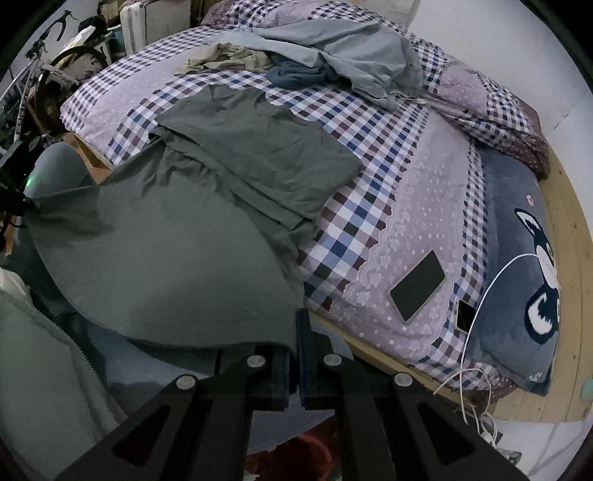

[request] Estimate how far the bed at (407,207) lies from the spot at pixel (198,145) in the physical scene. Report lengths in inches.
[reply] 18.5 inches.
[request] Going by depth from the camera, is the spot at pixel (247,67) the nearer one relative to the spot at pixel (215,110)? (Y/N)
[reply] N.
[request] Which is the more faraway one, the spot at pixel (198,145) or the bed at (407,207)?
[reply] The bed at (407,207).
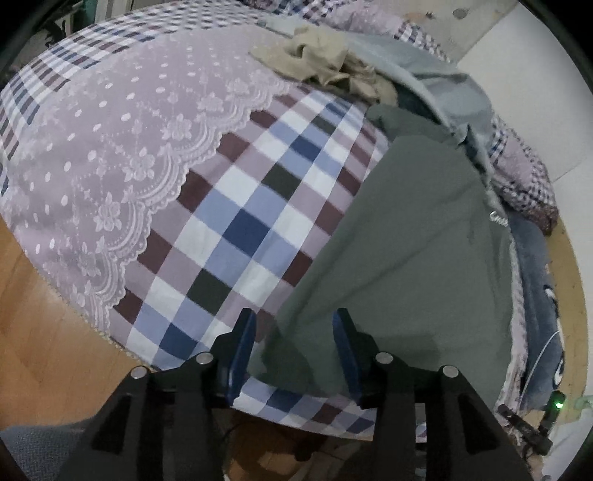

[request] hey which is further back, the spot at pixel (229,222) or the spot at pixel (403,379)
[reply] The spot at pixel (229,222).
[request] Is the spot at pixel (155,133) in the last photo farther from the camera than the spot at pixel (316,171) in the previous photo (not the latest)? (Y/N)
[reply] N.
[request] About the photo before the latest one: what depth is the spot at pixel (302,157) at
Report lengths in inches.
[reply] 16.6 inches.
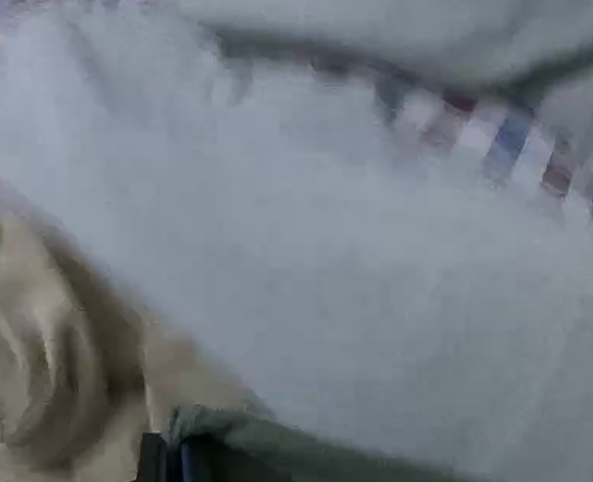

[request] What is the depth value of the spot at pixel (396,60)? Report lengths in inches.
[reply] 14.2 inches.
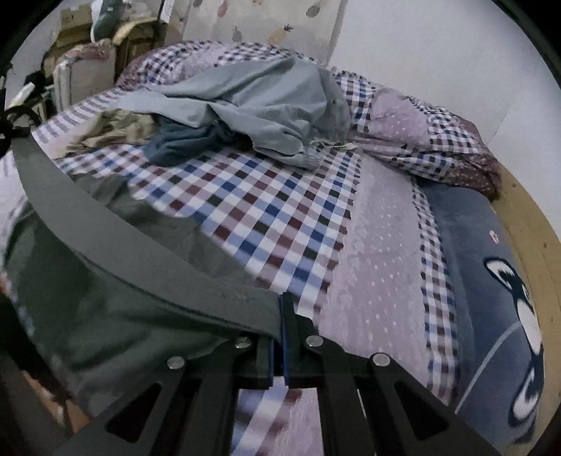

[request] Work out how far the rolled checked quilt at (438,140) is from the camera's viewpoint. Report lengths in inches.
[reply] 22.0 inches.
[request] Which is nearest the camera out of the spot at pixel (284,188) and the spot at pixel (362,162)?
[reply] The spot at pixel (284,188).
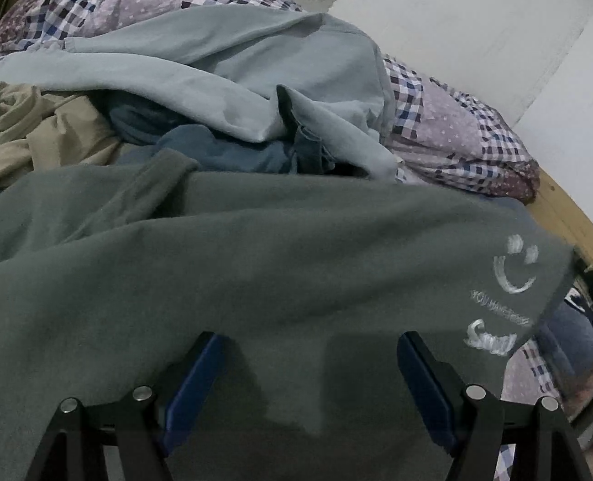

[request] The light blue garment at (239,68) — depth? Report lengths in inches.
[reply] 19.0 inches.
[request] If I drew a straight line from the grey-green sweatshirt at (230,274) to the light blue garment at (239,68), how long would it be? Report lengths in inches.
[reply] 20.6 inches.
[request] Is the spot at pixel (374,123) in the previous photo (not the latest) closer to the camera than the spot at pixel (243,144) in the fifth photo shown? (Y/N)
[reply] N.
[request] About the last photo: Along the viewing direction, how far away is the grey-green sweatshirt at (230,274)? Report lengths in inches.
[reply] 4.6 inches.
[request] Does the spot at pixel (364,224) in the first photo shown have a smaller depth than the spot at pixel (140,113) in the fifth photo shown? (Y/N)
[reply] N.
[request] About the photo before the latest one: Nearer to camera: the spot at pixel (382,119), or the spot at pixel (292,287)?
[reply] The spot at pixel (292,287).
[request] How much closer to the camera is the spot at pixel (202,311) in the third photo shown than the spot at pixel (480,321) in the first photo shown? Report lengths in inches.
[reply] 7.4 inches.
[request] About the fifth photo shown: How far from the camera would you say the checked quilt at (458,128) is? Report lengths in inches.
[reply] 25.8 inches.
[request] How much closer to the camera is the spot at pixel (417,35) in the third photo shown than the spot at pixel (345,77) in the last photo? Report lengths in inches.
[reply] 5.2 inches.
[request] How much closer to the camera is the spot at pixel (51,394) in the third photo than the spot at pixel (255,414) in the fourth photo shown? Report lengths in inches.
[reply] 1.1 inches.
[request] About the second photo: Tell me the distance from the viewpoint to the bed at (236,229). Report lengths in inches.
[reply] 6.2 inches.
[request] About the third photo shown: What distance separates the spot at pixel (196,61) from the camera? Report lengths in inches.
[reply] 14.2 inches.
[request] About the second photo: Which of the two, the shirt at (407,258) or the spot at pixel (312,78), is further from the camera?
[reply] The spot at pixel (312,78).
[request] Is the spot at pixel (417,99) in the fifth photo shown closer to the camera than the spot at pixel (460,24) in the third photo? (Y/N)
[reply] N.
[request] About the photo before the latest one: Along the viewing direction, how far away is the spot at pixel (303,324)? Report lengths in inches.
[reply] 3.6 inches.
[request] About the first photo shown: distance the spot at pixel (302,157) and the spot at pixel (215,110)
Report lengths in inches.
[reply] 9.3 inches.
